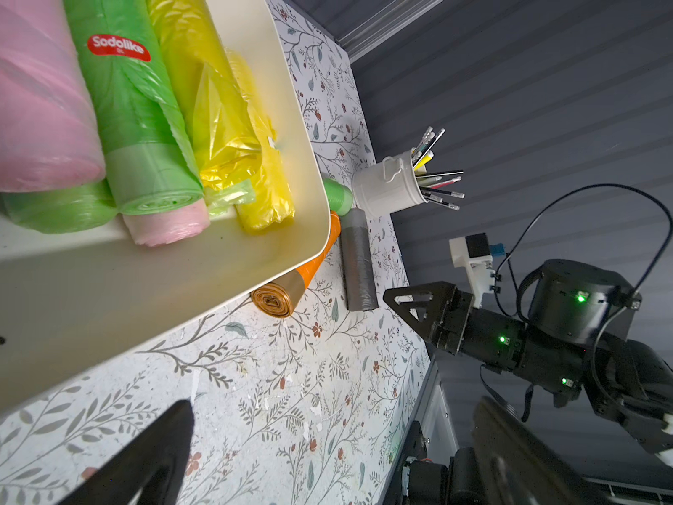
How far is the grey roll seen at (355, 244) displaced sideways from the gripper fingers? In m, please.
right: 0.036 m
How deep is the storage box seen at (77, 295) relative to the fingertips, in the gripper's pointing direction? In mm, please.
78 mm
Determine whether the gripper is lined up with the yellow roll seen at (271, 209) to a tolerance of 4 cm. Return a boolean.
false
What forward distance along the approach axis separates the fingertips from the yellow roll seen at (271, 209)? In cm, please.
19.0 cm
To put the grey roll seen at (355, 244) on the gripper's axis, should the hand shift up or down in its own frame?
down
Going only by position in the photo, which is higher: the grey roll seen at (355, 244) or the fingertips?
the grey roll seen at (355, 244)
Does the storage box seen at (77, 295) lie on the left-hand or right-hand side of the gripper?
left
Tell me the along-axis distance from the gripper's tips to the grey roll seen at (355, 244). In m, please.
0.316 m
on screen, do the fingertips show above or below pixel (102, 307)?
below
